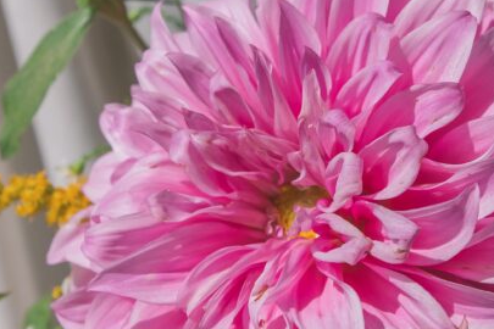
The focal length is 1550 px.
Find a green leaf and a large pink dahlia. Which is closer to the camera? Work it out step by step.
Green leaf: pixel (38, 78), depth ~ 56.8 cm
Large pink dahlia: pixel (351, 219), depth ~ 44.9 cm
Compare the depths: 44.9 < 56.8
Closer: large pink dahlia
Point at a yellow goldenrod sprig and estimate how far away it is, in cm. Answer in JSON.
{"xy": [9, 198], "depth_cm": 58.8}
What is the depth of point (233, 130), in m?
0.447
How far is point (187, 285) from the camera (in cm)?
44.6
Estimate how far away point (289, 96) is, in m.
0.455
